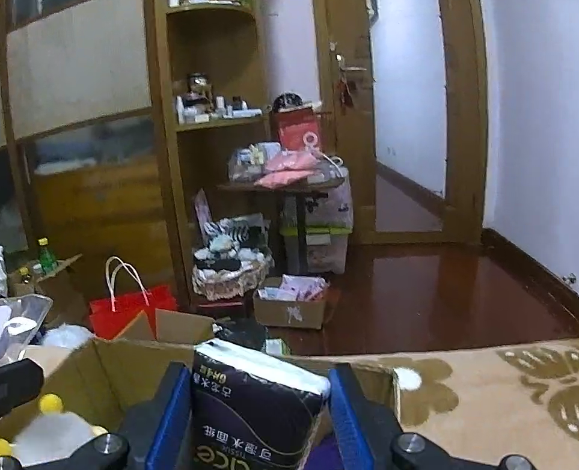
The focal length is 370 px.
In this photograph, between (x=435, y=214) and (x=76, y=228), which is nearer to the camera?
(x=76, y=228)

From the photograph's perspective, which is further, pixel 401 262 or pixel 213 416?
pixel 401 262

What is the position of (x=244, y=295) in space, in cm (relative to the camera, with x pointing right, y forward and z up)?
(-15.2, 123.5, -20.3)

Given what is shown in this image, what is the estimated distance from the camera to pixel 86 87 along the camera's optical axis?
112.0 centimetres

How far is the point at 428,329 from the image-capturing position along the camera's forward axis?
1238 mm

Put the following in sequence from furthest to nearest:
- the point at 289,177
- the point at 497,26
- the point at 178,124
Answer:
1. the point at 497,26
2. the point at 178,124
3. the point at 289,177

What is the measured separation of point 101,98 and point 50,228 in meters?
0.623

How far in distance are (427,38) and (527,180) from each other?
2.841 feet

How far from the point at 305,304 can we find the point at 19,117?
1.317 m

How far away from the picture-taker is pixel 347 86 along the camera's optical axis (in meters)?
1.693

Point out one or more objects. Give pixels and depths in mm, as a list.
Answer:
- black tissue pack [249,438]: 101 mm
- beige floral blanket [561,420]: 252 mm

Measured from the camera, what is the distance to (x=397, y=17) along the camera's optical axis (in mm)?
1628

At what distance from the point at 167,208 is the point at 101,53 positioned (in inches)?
25.06

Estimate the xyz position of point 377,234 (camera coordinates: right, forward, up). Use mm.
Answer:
(469, 1952, 10)

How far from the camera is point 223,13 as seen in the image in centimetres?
117.3

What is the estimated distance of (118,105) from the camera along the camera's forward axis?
114.9cm

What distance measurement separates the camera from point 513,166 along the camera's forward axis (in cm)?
163.7

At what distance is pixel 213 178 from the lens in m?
1.470
